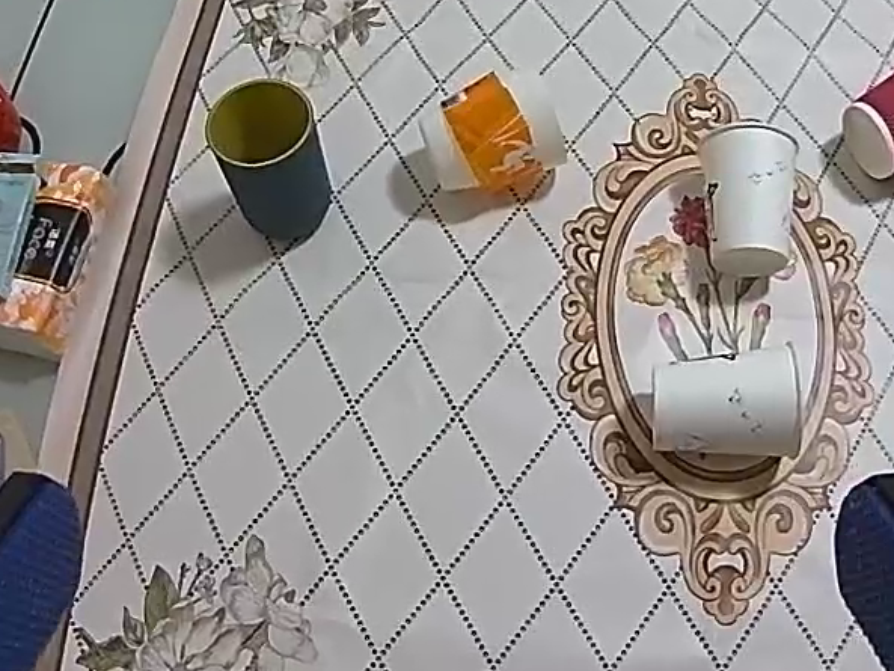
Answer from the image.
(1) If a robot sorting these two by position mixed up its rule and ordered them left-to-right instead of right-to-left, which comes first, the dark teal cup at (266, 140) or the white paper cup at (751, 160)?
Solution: the dark teal cup
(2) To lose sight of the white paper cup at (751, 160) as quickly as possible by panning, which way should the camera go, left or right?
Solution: left
